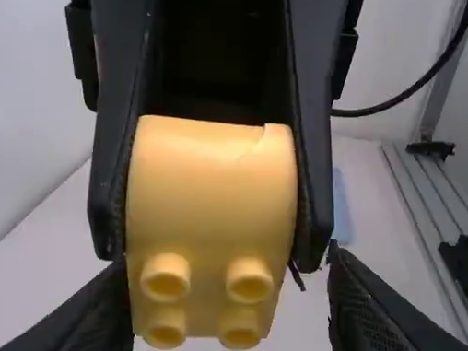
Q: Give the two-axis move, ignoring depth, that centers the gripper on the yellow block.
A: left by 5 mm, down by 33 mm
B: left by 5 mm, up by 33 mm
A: B: left by 5 mm, up by 33 mm
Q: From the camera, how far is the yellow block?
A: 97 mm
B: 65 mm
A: B: 65 mm
